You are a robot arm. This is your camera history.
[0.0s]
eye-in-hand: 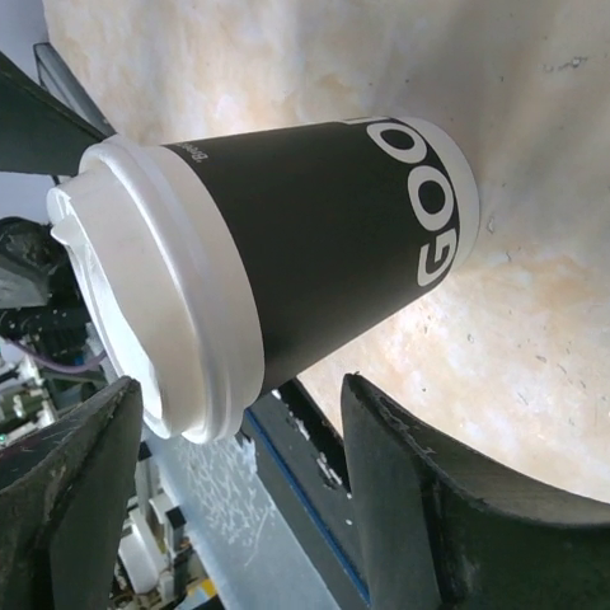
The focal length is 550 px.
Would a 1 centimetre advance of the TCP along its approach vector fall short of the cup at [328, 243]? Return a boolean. True
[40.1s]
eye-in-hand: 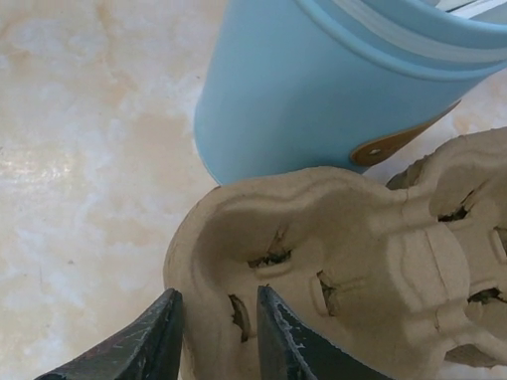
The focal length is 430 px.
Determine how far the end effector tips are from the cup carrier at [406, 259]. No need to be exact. About 8 centimetres from the cup carrier at [406, 259].
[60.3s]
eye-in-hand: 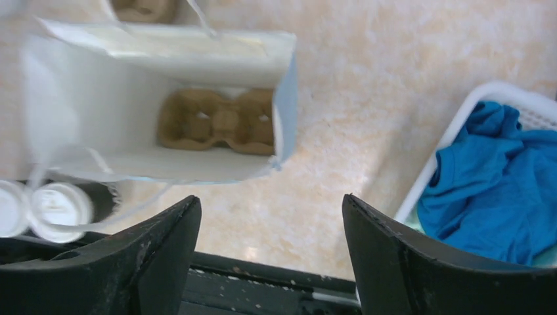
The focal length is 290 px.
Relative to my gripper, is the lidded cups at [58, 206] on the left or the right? I'm going with left.
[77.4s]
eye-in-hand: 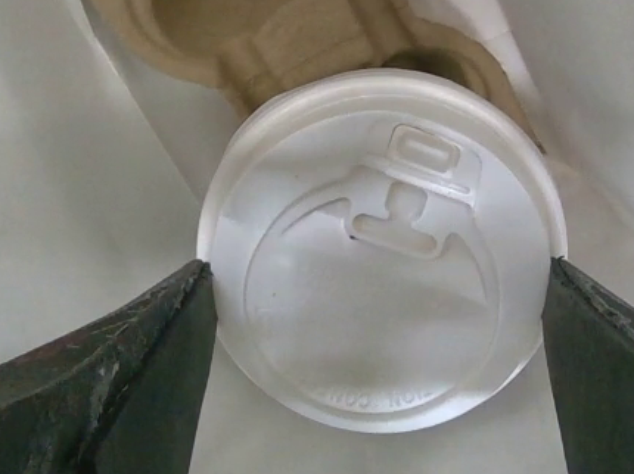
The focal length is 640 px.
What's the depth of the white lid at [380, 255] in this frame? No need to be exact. Approximately 14 centimetres.
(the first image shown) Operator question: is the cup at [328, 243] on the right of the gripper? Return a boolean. True
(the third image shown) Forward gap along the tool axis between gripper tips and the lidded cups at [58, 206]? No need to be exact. 13 centimetres or so.
